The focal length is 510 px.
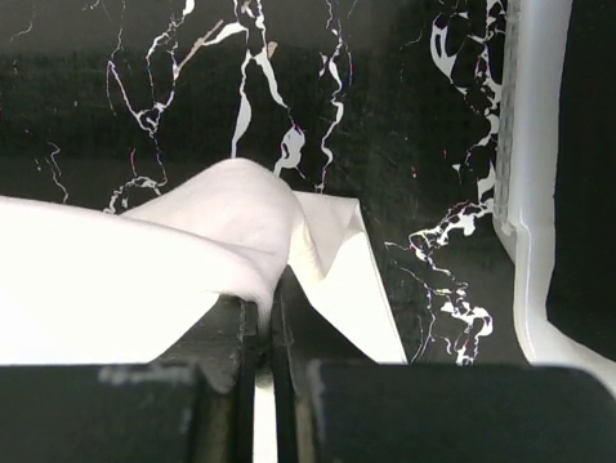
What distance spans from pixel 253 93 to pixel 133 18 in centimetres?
6.8

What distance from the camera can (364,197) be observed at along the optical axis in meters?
0.261

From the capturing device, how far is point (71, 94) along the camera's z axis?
9.31 inches

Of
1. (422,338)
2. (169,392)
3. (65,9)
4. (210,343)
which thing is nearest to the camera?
(169,392)

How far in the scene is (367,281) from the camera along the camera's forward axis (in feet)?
0.885

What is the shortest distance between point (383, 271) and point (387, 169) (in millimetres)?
53

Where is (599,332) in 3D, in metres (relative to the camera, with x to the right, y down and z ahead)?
(0.088, 0.030, 0.159)

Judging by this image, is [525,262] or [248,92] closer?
[525,262]

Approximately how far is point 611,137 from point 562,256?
0.116ft

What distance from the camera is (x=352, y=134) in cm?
25.5

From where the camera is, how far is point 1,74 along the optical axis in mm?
231

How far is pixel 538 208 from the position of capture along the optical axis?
0.156 meters

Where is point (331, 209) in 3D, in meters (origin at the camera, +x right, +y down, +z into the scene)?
(0.012, -0.011, 0.256)

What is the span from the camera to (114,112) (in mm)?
240

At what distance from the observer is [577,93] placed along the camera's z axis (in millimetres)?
142

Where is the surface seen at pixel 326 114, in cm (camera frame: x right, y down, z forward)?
(0.9, -5.9, 25.1)

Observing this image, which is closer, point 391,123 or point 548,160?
point 548,160

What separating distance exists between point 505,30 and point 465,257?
0.116 m

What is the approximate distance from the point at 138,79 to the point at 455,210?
174 mm

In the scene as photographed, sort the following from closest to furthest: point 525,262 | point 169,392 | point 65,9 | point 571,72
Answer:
point 169,392 < point 571,72 < point 525,262 < point 65,9

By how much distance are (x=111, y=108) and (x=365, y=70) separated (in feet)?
0.417

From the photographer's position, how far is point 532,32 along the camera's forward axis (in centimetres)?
15.1
